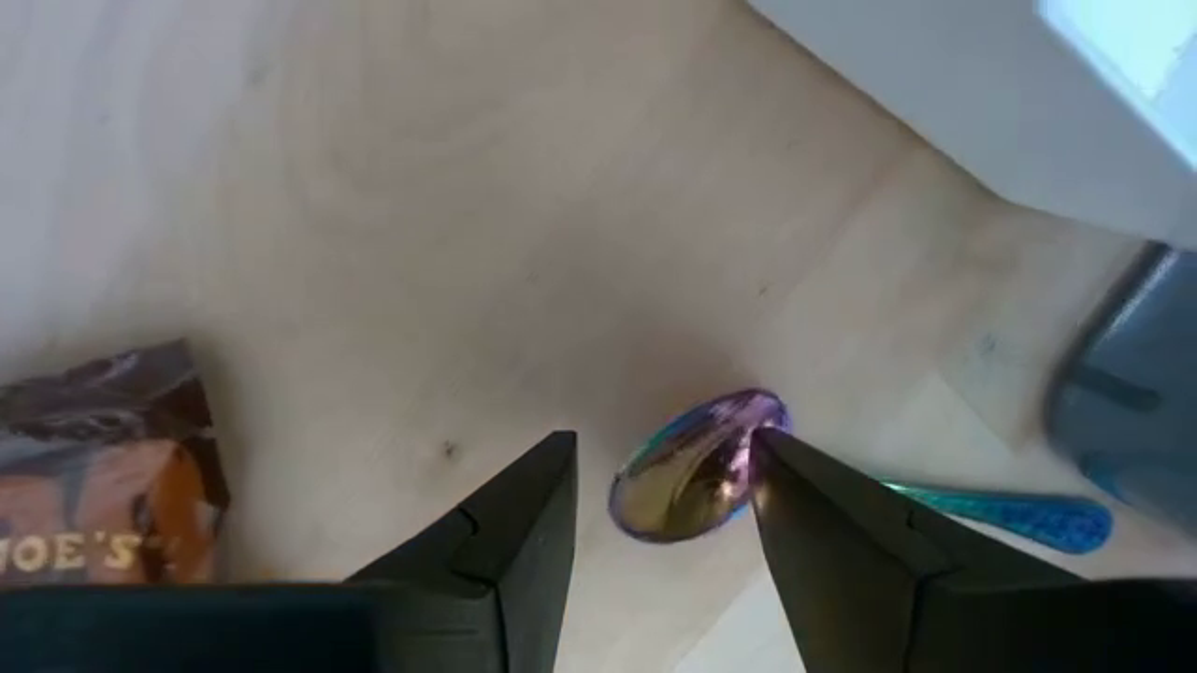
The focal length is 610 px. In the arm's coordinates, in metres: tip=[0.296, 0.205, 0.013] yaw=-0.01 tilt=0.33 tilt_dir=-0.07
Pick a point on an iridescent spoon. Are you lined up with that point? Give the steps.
Iridescent spoon: pixel (696, 475)
Spot straight below the gripper: (625, 406)
Gap right in the picture ≈ 0.008 m
Gap up in the picture ≈ -0.007 m
Picture right, in the arm's axes = (cos(yaw), sin(yaw)) = (cos(-0.01), sin(-0.01)) = (1.000, -0.010)
Picture up, in the arm's axes = (-sin(yaw), cos(yaw)) = (0.010, 1.000)
Move = gap right × picture right + gap up × picture up = 0.008 × (1.000, -0.010) + (-0.007) × (0.010, 1.000) = (0.008, -0.007) m
Target = tip + move = (0.296, 0.205) + (0.008, -0.007) = (0.304, 0.198) m
Length of the move = √(0.008² + (-0.007)²) = 0.011 m
Lined up (within 0.02 m)? 0.011 < 0.02, so yes
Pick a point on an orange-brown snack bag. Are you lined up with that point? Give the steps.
Orange-brown snack bag: pixel (103, 466)
Spot straight below the gripper: (625, 406)
Gap right in the picture ≈ -0.079 m
Gap up in the picture ≈ 0.015 m (measured in the arm's xy plane; from this camera angle, the point appears below the landing spot)
Picture right, in the arm's axes = (cos(yaw), sin(yaw)) = (cos(-0.01), sin(-0.01)) = (1.000, -0.010)
Picture up, in the arm's axes = (-sin(yaw), cos(yaw)) = (0.010, 1.000)
Move = gap right × picture right + gap up × picture up = -0.079 × (1.000, -0.010) + 0.015 × (0.010, 1.000) = (-0.079, 0.016) m
Target = tip + move = (0.296, 0.205) + (-0.079, 0.016) = (0.217, 0.221) m
Length of the move = √((-0.079)² + 0.016²) = 0.081 m
Lined up (within 0.02 m)? 0.081 ≥ 0.02, so no
